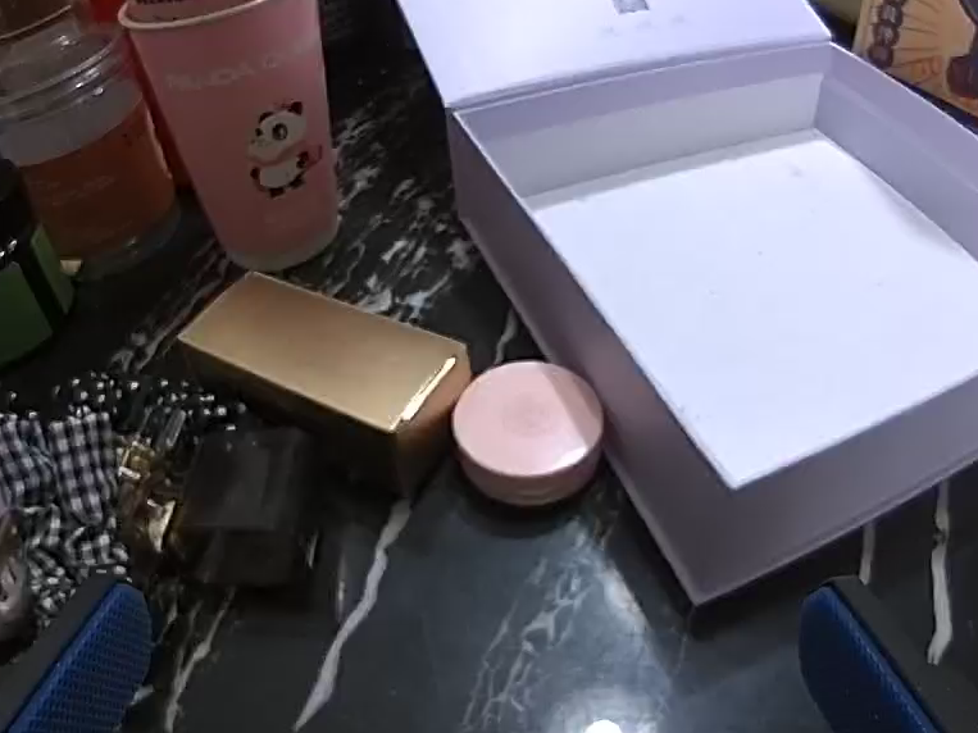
Moving the pink round compact over to the lilac box at (808, 290) requires a horizontal shift in the frame to the right.
Vertical direction in the photo, the pink round compact to the lilac box at (808, 290): up.
